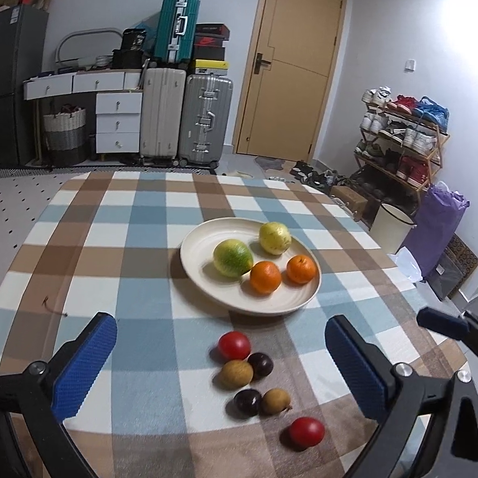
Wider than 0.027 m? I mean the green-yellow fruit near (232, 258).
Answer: Yes
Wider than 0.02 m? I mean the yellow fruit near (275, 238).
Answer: Yes
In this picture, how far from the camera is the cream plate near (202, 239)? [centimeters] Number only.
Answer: 37.8
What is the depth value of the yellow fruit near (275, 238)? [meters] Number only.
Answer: 0.364
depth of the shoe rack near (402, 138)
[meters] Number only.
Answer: 1.201
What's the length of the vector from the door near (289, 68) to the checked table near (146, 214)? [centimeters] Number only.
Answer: 241.7
